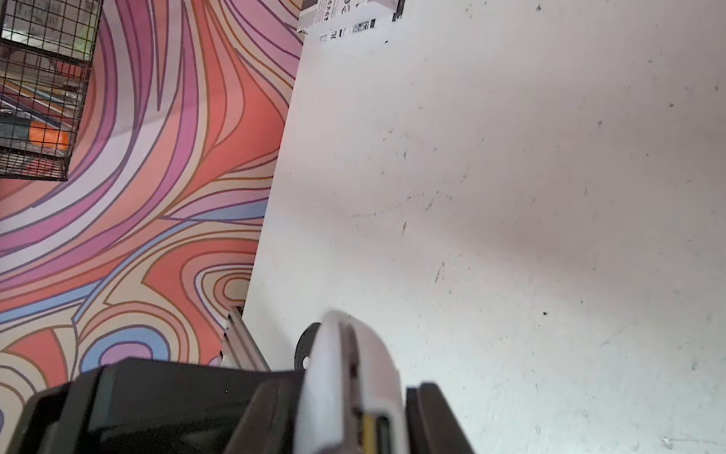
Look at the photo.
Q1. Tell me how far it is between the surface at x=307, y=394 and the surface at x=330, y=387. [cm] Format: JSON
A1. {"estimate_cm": 0.7}

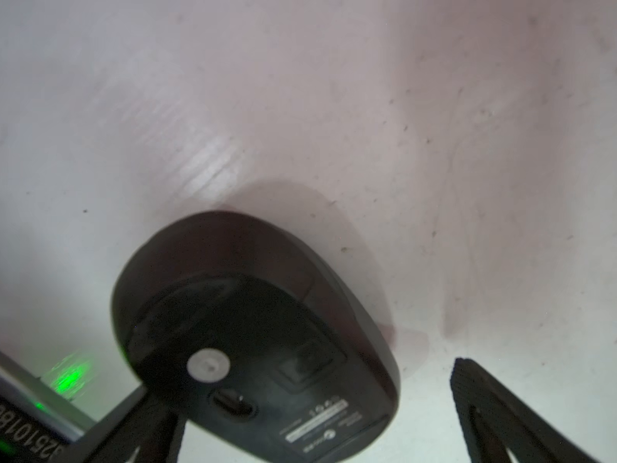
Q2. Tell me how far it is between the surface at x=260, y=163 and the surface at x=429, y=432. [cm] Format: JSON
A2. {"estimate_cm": 13.7}

